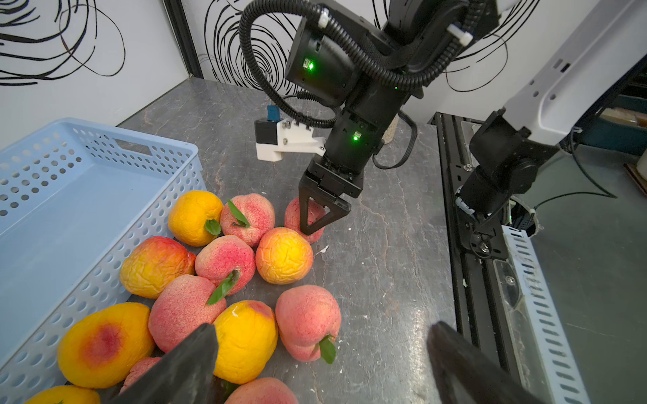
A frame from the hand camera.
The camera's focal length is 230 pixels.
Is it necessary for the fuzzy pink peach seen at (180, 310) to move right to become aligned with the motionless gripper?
yes
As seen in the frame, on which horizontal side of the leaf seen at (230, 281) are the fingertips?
right
